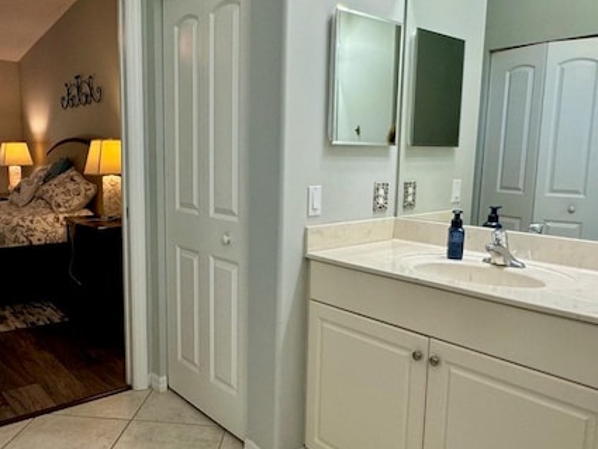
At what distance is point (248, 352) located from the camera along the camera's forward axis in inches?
77.4

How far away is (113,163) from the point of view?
3788mm

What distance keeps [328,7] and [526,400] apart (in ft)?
4.61

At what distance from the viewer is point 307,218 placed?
183 centimetres

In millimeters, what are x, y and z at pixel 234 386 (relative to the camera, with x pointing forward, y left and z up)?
(2102, 286, -708)

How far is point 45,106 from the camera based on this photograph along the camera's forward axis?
567 centimetres

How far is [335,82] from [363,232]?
61 centimetres

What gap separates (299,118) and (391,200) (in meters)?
0.64

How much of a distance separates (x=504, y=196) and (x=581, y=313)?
2.69 ft

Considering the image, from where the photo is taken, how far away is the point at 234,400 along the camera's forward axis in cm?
210

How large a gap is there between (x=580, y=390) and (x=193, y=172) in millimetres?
1648

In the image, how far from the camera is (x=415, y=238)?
6.91 ft

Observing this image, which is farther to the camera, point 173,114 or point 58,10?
point 58,10

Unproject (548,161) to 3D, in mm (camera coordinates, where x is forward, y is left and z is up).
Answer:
(1820, -887, 227)

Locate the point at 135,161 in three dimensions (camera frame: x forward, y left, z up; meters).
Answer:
(2.35, 0.81, 0.31)

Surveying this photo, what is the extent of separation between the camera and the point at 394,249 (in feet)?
6.42

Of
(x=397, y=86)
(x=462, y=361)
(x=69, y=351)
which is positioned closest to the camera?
(x=462, y=361)

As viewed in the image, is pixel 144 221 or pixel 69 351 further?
pixel 69 351

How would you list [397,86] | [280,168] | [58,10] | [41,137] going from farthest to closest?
[41,137] > [58,10] > [397,86] > [280,168]

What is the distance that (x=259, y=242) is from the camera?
6.06 ft

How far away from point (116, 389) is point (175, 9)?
1.93 m

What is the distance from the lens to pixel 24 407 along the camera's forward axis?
7.42ft

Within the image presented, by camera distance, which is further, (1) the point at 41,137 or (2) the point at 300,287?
(1) the point at 41,137
